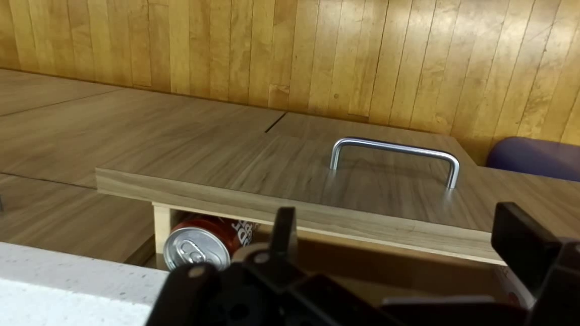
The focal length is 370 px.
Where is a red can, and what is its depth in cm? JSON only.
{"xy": [205, 240], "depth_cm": 27.4}
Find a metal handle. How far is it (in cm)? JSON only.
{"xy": [348, 142], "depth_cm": 31.7}
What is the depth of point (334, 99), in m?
1.020
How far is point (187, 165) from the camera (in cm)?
28.7
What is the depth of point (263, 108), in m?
0.978
